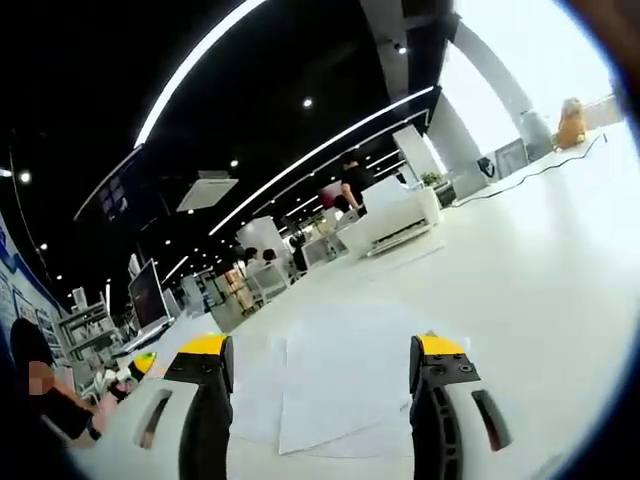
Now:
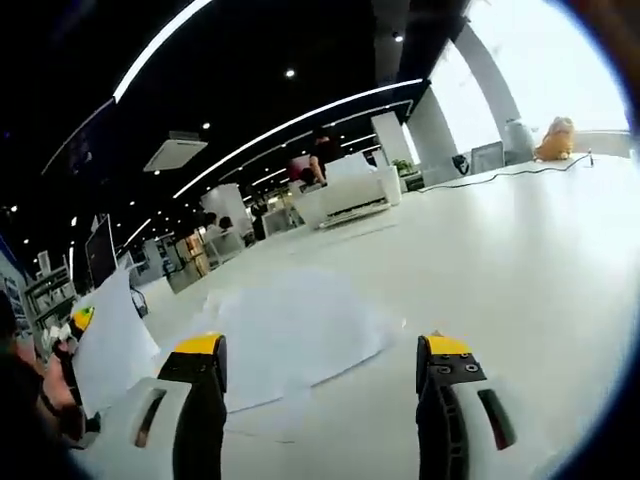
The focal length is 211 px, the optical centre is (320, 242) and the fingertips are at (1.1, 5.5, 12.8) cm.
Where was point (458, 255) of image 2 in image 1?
[505, 271]
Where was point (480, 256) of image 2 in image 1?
[523, 269]
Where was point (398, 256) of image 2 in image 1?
[452, 280]
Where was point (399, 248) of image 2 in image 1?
[451, 271]
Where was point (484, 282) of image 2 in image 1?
[529, 293]
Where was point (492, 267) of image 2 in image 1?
[535, 279]
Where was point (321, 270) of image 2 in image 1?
[375, 301]
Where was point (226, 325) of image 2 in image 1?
[286, 363]
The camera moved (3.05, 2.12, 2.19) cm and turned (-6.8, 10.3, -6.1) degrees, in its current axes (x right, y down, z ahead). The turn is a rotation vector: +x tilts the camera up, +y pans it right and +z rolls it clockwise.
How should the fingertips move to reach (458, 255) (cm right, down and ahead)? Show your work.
Match in image 1: (505, 271)
Lens distortion: too large to triangulate
Estimated depth ~ 22.3 cm
Right of the camera ~ 17.2 cm
Down from the camera ~ 1.6 cm
From the fingertips = (right, down, depth) - fingertips = (17.2, 1.6, 22.3) - (1.1, 5.5, 12.8) = (16.1, -3.9, 9.5) cm
Between the fingers? no
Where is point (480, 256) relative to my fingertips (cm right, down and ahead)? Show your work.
Match in image 1: (523, 269)
Lens distortion: too large to triangulate
Estimated depth ~ 19.5 cm
Right of the camera ~ 18.7 cm
Down from the camera ~ 1.6 cm
From the fingertips = (right, down, depth) - fingertips = (18.7, 1.6, 19.5) - (1.1, 5.5, 12.8) = (17.6, -3.9, 6.7) cm
Between the fingers? no
